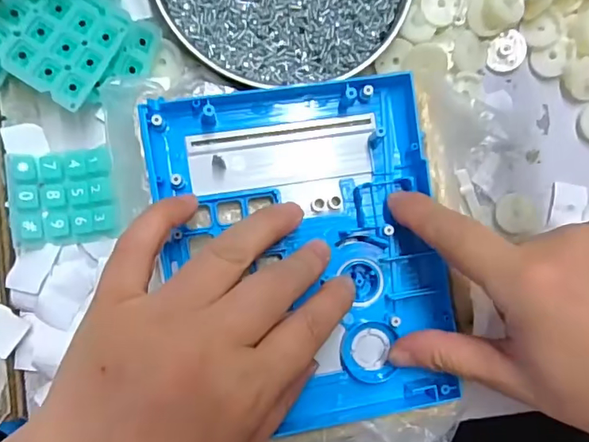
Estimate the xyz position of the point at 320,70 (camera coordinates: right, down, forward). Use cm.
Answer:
(1.5, -8.3, 27.9)

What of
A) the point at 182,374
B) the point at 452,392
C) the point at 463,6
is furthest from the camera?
the point at 463,6

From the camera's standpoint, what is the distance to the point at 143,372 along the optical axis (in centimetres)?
17.4

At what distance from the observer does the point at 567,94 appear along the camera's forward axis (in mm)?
291

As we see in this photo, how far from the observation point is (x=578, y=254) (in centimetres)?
17.9

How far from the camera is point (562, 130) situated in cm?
29.2

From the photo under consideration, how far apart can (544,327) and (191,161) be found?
0.562ft

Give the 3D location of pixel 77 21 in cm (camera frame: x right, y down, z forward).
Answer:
(-10.9, -10.1, 26.2)

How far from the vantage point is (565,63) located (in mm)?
286

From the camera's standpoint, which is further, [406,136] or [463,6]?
[463,6]

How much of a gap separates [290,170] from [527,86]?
15.4 centimetres

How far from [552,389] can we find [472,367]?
0.110 feet

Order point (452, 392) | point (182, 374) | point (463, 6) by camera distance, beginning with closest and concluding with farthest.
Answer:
1. point (182, 374)
2. point (452, 392)
3. point (463, 6)

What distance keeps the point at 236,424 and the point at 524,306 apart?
4.47 inches

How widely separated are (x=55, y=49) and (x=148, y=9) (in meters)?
0.052

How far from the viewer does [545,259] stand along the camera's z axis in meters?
0.178

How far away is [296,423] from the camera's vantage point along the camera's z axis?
0.232m

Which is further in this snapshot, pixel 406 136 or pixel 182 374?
pixel 406 136

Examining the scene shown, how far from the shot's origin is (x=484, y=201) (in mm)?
283

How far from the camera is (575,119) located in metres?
0.292

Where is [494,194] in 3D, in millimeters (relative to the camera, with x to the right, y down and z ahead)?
(115, -15, 283)

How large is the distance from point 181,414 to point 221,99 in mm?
146
